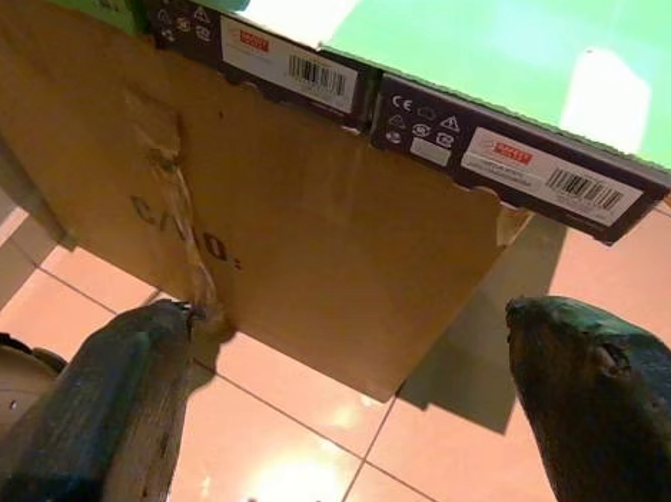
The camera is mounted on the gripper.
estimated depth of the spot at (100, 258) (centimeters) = 78.9
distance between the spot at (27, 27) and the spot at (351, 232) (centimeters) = 25.9
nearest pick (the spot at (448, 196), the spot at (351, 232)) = spot at (448, 196)
